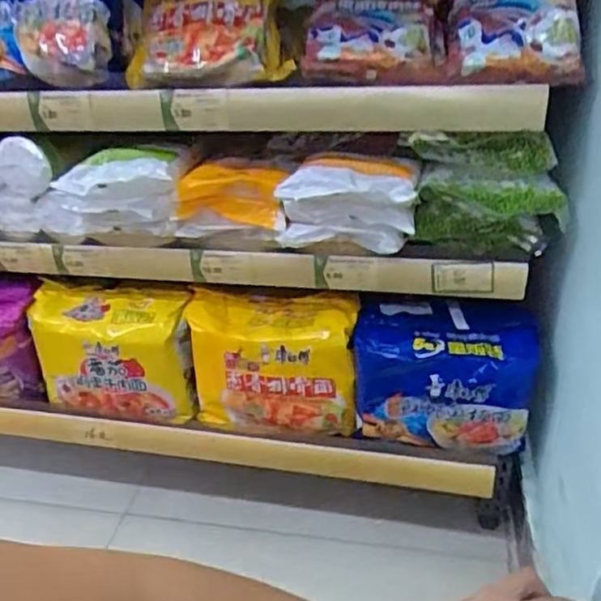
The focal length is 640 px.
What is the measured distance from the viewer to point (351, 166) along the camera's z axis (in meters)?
0.63

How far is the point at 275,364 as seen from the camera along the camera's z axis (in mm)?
725

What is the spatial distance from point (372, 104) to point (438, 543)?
553 mm

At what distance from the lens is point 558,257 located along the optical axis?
0.63m

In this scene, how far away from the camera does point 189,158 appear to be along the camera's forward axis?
2.221ft

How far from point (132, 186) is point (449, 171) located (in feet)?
1.07

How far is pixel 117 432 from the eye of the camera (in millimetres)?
817

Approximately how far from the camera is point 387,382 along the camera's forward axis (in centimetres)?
70.2

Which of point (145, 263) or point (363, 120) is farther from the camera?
point (145, 263)

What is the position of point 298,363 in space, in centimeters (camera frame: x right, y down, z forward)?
(-0.2, 7.1, 71.8)

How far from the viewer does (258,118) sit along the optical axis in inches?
24.21

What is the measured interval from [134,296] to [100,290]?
4.9cm

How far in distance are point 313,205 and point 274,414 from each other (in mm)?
262

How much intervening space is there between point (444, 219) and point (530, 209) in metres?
0.09

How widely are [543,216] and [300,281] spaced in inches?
10.35

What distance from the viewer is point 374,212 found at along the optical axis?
0.63 metres

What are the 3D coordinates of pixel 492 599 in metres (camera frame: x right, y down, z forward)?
(0.134, 0.210, 0.446)

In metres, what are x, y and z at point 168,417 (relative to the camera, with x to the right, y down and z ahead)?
(-0.166, 0.147, 0.800)

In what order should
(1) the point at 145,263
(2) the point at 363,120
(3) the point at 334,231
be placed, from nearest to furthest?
(2) the point at 363,120 → (3) the point at 334,231 → (1) the point at 145,263

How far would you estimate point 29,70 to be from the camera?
619 millimetres

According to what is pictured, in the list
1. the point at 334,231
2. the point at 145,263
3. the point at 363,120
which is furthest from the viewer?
the point at 145,263

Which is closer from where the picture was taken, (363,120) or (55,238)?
(363,120)

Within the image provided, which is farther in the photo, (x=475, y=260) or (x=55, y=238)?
(x=55, y=238)
